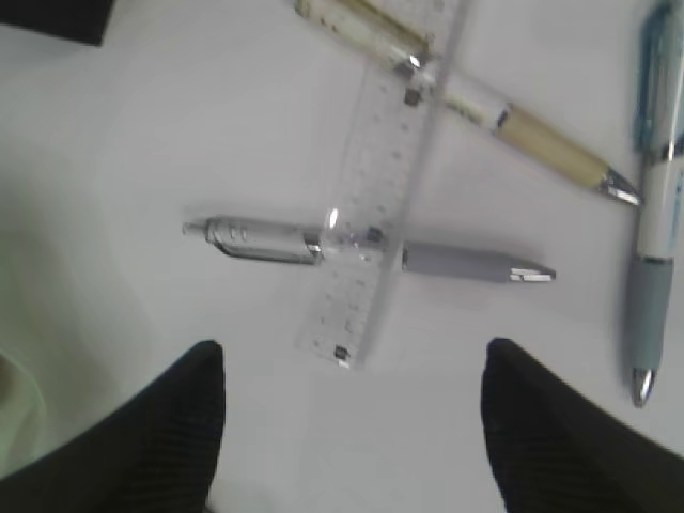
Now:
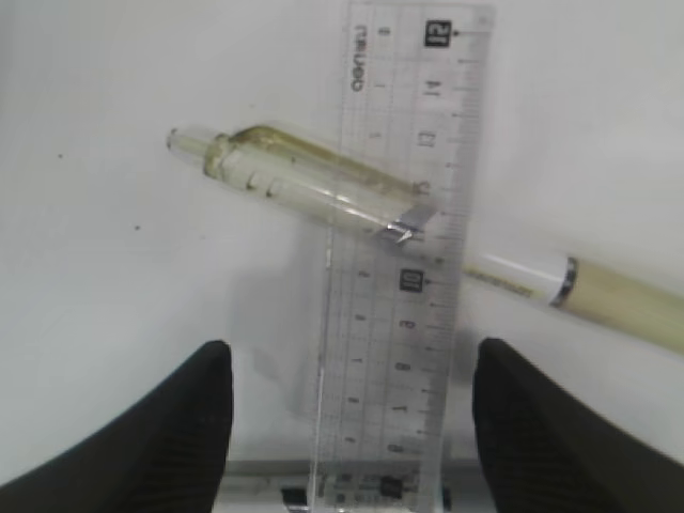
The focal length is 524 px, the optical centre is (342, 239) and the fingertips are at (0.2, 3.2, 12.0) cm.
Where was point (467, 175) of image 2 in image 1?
[459, 36]
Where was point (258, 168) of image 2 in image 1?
[330, 9]
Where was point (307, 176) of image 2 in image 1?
[361, 21]
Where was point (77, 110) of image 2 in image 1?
out of view
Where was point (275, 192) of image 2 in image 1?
[338, 27]
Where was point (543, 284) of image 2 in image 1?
[488, 115]
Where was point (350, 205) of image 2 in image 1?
[385, 42]
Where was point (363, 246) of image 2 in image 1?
[387, 75]
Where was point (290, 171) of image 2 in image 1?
[350, 15]
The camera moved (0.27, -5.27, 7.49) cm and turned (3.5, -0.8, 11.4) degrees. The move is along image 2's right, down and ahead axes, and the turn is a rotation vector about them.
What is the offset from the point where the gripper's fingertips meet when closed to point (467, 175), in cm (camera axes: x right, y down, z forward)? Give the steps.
Same point in image 1: (459, 36)
Lens distortion: small
Without the rotation = (459, 36) rotated by (-3.5, 0.8, -11.4) degrees = (425, 52)
Shift in y = 52 - 175 = -123 px
Pixels from centre = 52 - 239 = -187 px
Depth = (focal length * move down - pixels from centre * move ahead) / shift = (524 * (-5.27) - (-187) * 7.49) / (-123) = (-2761.48 - (-1400.63)) / (-123) = -1360.85 / (-123) = 11.1 cm
Right of the camera = (x - centre x) * depth / focal length = (467 - 342) * 11.1 / 524 = 2.6 cm
Down from the camera = (y - centre y) * depth / focal length = (175 - 239) * 11.1 / 524 = -1.4 cm
Offset = (right, down, depth) - fingertips = (2.6, -1.4, 11.1) - (0.2, 3.2, 12.0) = (2.4, -4.6, -0.9) cm
Is that point where the fingertips would close? no
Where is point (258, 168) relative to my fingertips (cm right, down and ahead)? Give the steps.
Same point in image 1: (330, 9)
Lens distortion: small
Without the rotation = (330, 9) rotated by (-3.5, 0.8, -11.4) degrees = (296, 52)
Shift in y = 52 - 168 = -116 px
Pixels from centre = 52 - 239 = -187 px
Depth = (focal length * move down - pixels from centre * move ahead) / shift = (524 * (-5.27) - (-187) * 7.49) / (-116) = (-2761.48 - (-1400.63)) / (-116) = -1360.85 / (-116) = 11.7 cm
Right of the camera = (x - centre x) * depth / focal length = (258 - 342) * 11.7 / 524 = -1.9 cm
Down from the camera = (y - centre y) * depth / focal length = (168 - 239) * 11.7 / 524 = -1.6 cm
Offset = (right, down, depth) - fingertips = (-1.9, -1.6, 11.7) - (0.2, 3.2, 12.0) = (-2.1, -4.8, -0.3) cm
Is that point where the fingertips would close? no
